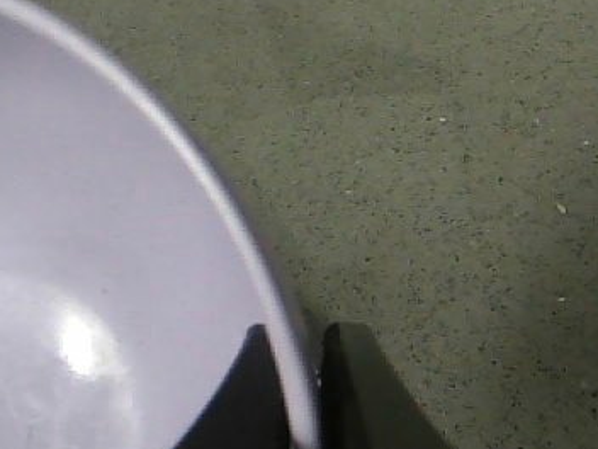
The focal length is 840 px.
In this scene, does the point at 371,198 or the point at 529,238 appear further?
the point at 371,198

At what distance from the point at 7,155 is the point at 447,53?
1.594 ft

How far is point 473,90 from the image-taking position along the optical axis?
566mm

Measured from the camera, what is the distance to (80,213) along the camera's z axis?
150 mm

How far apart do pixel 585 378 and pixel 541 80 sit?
0.708 feet

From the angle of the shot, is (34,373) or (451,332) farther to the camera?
(451,332)

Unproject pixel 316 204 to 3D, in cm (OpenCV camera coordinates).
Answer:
(1.1, -1.3, 53.8)

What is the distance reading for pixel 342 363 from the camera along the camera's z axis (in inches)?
4.06

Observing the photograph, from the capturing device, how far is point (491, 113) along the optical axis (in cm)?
55.1

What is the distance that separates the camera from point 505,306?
0.47 metres

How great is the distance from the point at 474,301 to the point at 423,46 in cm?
21.7

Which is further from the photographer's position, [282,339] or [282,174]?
[282,174]

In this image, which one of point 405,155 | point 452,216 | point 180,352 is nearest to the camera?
point 180,352

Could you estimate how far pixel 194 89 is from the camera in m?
0.63

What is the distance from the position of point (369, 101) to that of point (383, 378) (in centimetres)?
49.6

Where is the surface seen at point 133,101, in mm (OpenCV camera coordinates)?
(-21, -16, 107)

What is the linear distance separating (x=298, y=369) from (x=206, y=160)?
0.106 ft

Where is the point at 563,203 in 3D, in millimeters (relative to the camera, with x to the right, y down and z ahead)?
(156, -13, 497)

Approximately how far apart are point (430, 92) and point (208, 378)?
18.08 inches

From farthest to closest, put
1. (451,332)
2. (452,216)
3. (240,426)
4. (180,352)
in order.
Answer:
1. (452,216)
2. (451,332)
3. (180,352)
4. (240,426)

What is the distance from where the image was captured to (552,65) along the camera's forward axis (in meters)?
0.56

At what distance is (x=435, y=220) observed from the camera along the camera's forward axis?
1.674 ft

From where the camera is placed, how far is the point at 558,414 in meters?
0.42
